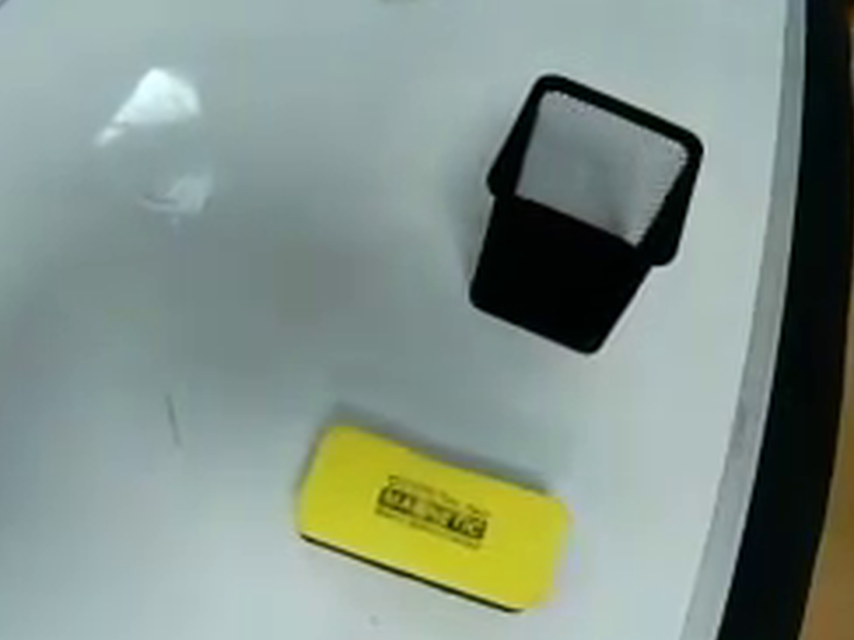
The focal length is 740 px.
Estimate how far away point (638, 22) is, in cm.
47.3
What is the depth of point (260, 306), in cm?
35.8
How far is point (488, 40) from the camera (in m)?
0.446
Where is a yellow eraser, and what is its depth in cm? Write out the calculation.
Position in the image: (477, 536)
Opposite edges: (305, 475), (557, 562)
Span in the image = sqrt((557 - 305)^2 + (562 - 475)^2) = 267 px
Physical span: about 11.1 cm
Distance from the camera = focal length * physical span / span in the image = 740 * 11.1 / 267 = 30.8 cm
